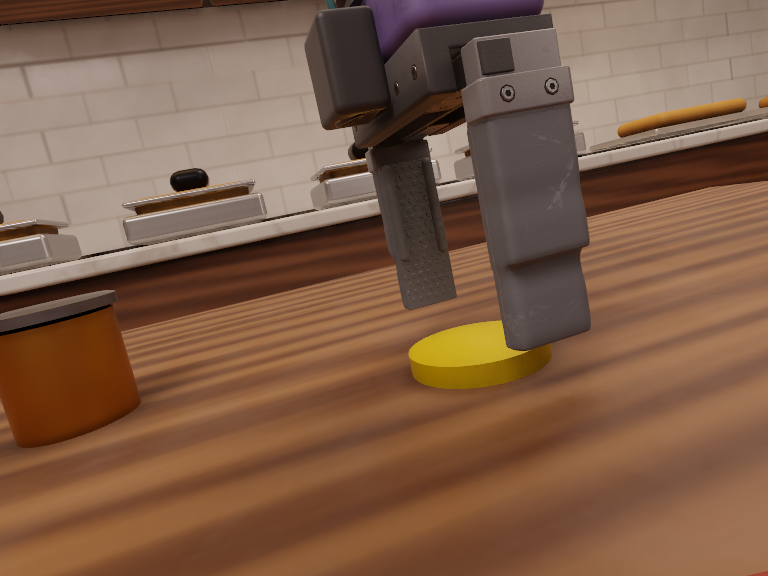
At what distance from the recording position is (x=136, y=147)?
5.899ft

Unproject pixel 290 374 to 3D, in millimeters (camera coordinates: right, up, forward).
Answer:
(-48, -44, 255)

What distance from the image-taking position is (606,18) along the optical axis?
232.6 cm

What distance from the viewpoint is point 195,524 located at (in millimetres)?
135

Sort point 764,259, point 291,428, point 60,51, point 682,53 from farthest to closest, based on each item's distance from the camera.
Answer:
point 682,53 → point 60,51 → point 764,259 → point 291,428

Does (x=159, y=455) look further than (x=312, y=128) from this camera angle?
No

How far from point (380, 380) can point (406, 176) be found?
10.4 centimetres

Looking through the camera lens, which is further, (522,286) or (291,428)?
(291,428)

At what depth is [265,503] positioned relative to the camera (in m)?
0.138

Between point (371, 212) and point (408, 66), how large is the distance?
3.540 ft

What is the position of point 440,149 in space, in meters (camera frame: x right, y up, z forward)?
(0.244, 0.597, 2.142)

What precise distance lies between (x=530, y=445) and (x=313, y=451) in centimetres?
6.9

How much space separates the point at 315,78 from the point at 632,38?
8.982ft

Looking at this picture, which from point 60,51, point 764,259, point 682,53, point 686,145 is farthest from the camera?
point 682,53

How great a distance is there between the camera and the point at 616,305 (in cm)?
25.5

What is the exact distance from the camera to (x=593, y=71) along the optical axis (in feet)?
7.649

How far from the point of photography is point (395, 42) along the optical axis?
16.7 cm

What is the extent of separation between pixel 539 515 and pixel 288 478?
7.5 centimetres

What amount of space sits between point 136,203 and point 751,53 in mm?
3064

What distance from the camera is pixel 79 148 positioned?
5.728 feet

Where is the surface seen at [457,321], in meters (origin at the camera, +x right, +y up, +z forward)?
(0.043, -0.020, 0.290)

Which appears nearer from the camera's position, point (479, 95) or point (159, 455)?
point (479, 95)

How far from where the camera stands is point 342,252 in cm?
127.2
